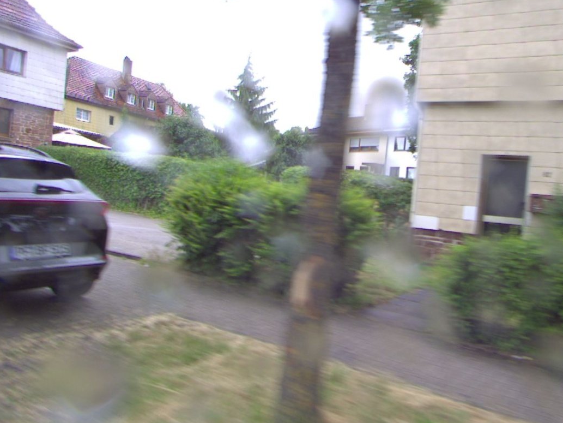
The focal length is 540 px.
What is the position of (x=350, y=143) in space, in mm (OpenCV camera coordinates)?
(371, -352, 2856)

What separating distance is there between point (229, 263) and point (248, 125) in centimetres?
2666

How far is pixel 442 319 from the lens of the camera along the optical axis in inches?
233

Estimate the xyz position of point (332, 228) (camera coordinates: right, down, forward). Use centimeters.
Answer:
(27, 9, 283)

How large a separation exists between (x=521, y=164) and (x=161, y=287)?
23.6 feet

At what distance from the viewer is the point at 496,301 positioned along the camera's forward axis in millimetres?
5283

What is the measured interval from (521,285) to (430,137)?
625 centimetres

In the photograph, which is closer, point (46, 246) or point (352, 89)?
point (352, 89)

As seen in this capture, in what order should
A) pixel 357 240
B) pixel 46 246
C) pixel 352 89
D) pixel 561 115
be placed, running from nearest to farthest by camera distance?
pixel 352 89 → pixel 46 246 → pixel 357 240 → pixel 561 115

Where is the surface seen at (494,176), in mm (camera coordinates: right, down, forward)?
(4292, -690, 10393)

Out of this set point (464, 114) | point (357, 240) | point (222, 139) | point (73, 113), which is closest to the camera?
point (357, 240)

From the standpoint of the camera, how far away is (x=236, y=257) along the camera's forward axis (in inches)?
288

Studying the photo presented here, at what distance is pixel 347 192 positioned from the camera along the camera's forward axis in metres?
2.87

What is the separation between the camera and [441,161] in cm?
1081

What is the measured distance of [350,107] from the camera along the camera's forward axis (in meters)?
2.82

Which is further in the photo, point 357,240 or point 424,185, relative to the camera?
point 424,185

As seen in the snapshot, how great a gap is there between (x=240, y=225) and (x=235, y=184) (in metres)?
0.65

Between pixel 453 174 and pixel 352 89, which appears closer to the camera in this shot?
pixel 352 89

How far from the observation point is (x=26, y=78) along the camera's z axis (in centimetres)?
2525

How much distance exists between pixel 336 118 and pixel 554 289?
326 cm

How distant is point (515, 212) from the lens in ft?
33.1

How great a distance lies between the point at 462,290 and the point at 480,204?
5332mm

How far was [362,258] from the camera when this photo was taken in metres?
6.52
